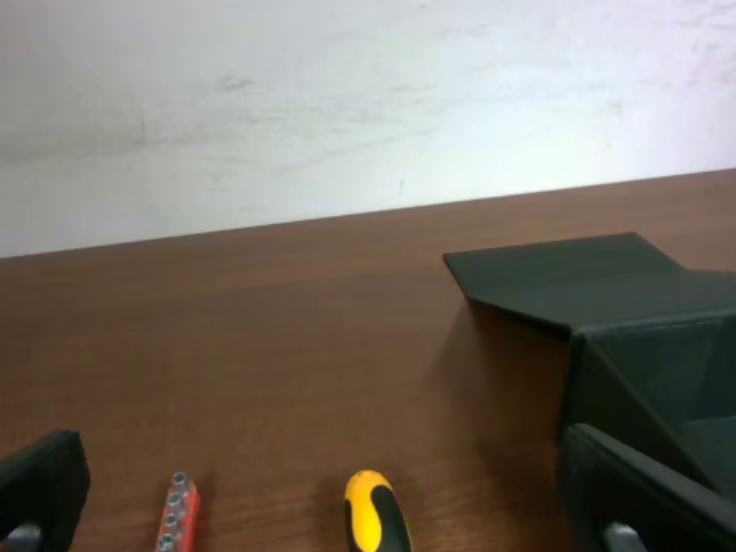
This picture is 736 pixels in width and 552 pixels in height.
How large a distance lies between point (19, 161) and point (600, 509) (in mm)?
661

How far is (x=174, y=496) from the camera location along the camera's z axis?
266mm

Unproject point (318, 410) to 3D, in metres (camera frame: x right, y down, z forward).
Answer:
(-0.035, 0.094, 0.345)

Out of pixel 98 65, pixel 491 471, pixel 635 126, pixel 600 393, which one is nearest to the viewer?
pixel 600 393

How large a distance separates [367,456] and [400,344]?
0.379 feet

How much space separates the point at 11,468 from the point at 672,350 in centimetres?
31.1

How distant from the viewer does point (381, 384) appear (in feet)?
1.20

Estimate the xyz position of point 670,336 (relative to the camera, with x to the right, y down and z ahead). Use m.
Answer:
(0.163, 0.033, 0.283)

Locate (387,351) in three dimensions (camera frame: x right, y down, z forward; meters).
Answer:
(0.014, 0.060, 0.399)

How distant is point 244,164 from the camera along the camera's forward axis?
1.939ft

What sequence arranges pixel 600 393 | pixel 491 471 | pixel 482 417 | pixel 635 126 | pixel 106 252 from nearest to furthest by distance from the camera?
pixel 600 393
pixel 491 471
pixel 482 417
pixel 106 252
pixel 635 126

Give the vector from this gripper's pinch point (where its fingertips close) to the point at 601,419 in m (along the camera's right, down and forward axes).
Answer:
(0.132, 0.042, 0.178)

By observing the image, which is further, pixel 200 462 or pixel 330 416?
pixel 330 416

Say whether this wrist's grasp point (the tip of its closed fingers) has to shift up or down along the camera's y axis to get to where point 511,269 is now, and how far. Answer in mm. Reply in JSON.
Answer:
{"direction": "up", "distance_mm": 41}

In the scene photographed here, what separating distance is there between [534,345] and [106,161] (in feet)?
1.65

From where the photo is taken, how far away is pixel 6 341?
431mm

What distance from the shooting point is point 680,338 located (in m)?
0.28

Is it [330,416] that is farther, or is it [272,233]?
[272,233]

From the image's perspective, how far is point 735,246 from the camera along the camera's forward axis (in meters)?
0.52

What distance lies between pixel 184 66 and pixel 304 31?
0.445 feet

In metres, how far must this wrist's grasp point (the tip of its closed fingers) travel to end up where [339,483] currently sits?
0.22

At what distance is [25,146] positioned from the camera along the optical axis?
1.760ft

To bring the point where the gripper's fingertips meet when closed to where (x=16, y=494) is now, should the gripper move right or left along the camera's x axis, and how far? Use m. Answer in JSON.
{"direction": "left", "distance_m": 0.044}

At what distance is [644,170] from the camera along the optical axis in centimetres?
68.8

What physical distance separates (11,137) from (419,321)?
0.50 metres

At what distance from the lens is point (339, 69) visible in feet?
1.82

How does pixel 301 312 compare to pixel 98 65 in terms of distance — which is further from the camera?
pixel 98 65
